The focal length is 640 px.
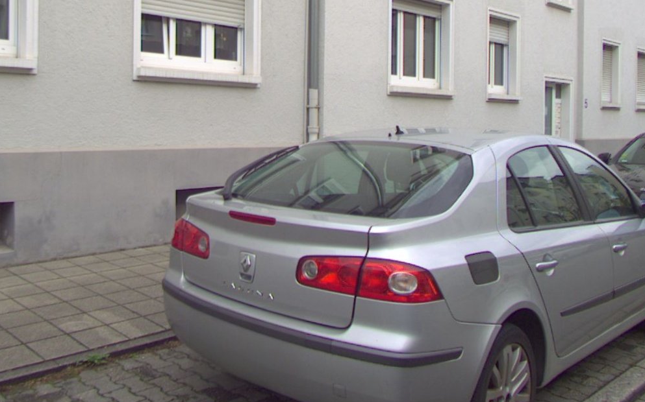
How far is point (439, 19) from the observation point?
35.5 feet

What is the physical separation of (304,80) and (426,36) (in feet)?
11.0

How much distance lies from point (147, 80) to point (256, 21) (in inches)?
70.3

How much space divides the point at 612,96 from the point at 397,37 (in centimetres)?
899

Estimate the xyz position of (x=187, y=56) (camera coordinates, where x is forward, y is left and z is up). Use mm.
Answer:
(7258, 1570, 1618)

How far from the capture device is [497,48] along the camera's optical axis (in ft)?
41.8

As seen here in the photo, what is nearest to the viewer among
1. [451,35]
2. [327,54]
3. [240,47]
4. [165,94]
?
[165,94]

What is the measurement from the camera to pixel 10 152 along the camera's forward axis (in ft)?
17.9

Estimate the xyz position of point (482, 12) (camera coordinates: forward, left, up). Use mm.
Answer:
(11492, -2744, 3160)

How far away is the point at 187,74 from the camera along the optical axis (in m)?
6.90

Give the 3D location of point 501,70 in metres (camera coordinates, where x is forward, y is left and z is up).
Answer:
(12.89, -3.37, 2.44)

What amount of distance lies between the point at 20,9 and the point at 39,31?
0.88ft

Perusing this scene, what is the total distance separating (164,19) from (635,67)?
14.3 m

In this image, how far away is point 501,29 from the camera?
40.6 ft

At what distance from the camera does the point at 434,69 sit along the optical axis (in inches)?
432

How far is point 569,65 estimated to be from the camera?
14648 mm

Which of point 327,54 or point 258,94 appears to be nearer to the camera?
point 258,94

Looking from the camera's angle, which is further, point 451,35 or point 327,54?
point 451,35

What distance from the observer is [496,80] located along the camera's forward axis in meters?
12.6

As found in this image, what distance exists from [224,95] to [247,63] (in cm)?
66

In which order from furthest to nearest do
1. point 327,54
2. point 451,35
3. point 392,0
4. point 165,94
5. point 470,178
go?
point 451,35 > point 392,0 > point 327,54 > point 165,94 > point 470,178

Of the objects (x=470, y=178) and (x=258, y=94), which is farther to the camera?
(x=258, y=94)

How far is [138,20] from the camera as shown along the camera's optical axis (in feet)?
22.8
